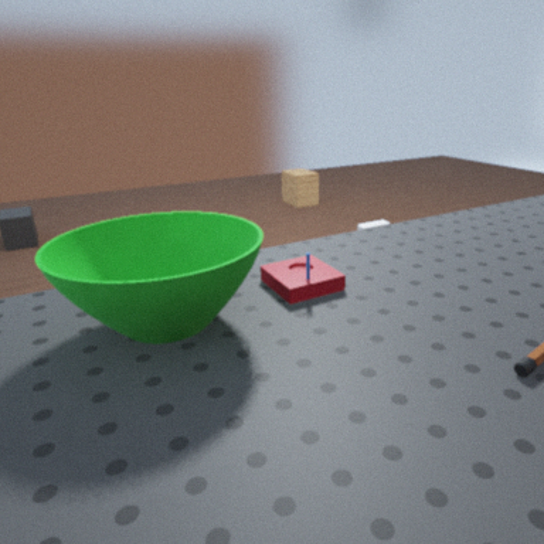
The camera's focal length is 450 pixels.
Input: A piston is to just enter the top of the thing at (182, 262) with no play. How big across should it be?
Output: around 0.160 meters
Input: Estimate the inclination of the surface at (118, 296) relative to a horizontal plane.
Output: around 68°
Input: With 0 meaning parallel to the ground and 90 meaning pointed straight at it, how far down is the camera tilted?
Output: around 23°
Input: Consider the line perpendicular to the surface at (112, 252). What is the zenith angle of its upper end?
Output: around 59°
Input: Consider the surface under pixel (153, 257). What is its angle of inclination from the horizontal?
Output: around 55°
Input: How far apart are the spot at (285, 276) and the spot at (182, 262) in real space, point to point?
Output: around 0.098 meters
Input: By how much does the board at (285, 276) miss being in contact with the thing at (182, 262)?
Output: around 0.045 meters
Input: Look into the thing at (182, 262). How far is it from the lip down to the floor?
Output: around 0.071 meters
